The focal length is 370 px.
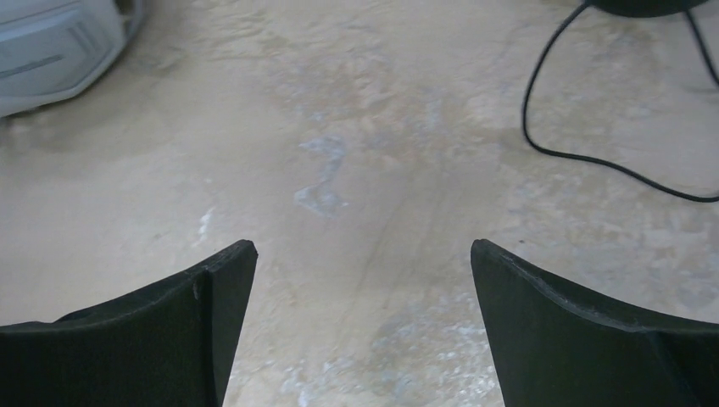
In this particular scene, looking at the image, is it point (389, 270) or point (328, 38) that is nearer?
point (389, 270)

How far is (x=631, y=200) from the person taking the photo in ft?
0.814

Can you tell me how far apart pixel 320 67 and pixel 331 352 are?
0.663ft

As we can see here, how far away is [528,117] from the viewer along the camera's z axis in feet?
0.850

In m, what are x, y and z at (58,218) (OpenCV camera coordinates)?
(-0.225, 0.006, 0.265)

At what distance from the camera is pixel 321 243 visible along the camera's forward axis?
0.834ft

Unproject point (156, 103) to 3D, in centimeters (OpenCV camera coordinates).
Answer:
(-15.7, -7.9, 27.3)

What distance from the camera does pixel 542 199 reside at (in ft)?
0.823

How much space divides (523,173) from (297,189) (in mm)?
158

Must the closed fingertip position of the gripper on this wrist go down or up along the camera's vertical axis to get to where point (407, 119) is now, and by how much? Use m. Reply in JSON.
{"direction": "up", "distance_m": 0.079}

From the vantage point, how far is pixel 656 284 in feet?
0.788

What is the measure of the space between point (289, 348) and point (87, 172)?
0.646ft

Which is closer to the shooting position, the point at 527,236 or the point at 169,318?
the point at 169,318

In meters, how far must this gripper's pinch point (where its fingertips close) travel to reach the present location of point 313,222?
0.113

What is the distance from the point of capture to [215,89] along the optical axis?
0.895 feet

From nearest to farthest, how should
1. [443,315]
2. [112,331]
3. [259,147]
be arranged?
1. [112,331]
2. [443,315]
3. [259,147]

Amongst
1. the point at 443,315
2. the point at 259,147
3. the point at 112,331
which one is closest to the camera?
the point at 112,331

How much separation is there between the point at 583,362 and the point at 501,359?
48mm

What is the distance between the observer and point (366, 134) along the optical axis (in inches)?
10.36

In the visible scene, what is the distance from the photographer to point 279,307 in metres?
0.250

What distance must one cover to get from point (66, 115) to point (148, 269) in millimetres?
136

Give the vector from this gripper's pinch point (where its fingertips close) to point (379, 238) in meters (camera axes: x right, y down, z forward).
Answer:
(0.011, 0.005, 0.103)

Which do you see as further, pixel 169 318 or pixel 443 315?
pixel 443 315

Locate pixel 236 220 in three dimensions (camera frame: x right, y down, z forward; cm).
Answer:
(-9.1, 0.7, 25.9)

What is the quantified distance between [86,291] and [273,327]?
5.38 inches

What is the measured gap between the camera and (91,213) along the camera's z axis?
26.4 cm

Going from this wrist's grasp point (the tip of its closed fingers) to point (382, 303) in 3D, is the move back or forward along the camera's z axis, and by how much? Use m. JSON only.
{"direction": "forward", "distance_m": 0.097}
